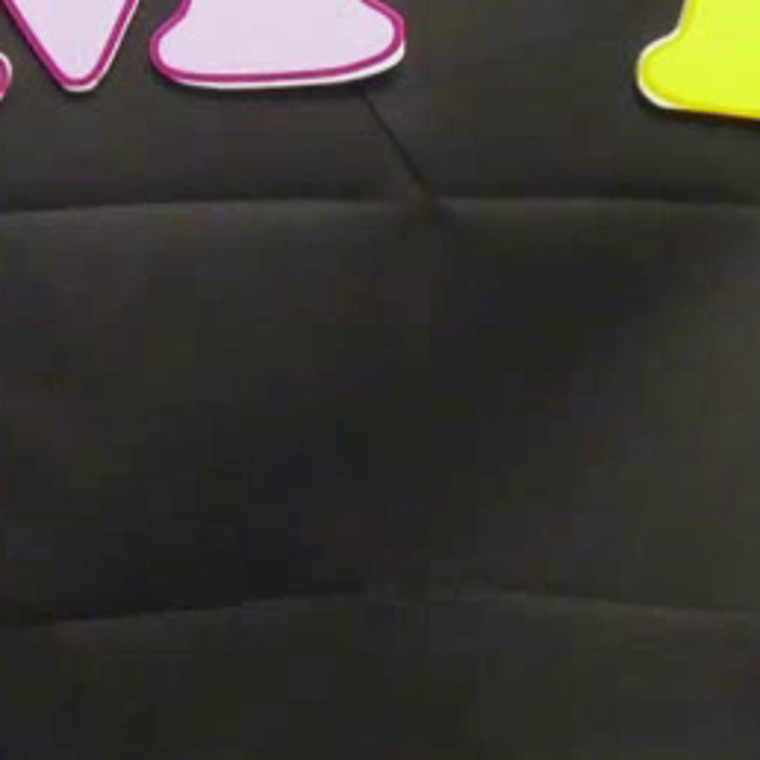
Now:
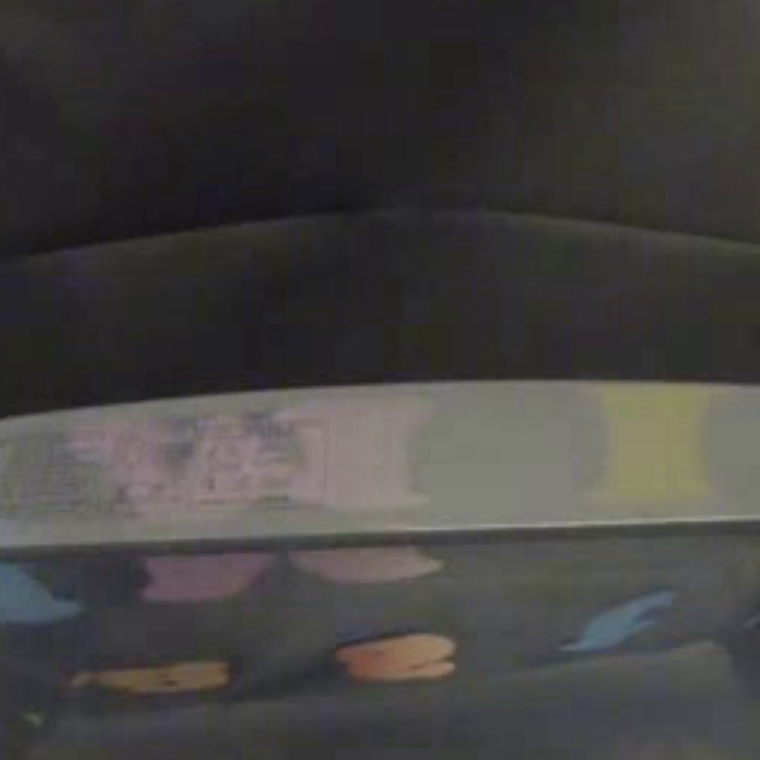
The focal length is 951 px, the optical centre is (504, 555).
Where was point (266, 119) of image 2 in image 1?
[257, 508]
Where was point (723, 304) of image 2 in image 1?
[700, 658]
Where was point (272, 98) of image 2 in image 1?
[263, 489]
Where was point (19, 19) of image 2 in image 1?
[6, 391]
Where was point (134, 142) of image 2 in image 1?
[127, 525]
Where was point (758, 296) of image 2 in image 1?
[734, 647]
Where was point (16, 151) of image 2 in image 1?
[11, 524]
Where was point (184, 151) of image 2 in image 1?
[177, 536]
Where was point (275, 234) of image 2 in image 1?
[269, 616]
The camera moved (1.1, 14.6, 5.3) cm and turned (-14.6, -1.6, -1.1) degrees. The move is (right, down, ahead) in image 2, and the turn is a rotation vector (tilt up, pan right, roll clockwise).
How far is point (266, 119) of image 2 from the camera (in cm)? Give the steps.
Match in image 1: (257, 508)
Lens distortion: too large to triangulate
Estimated depth ≈ 59.9 cm
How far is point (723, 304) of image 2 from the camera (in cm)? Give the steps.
Match in image 1: (700, 658)
Lens distortion: too large to triangulate
Estimated depth ≈ 79.1 cm
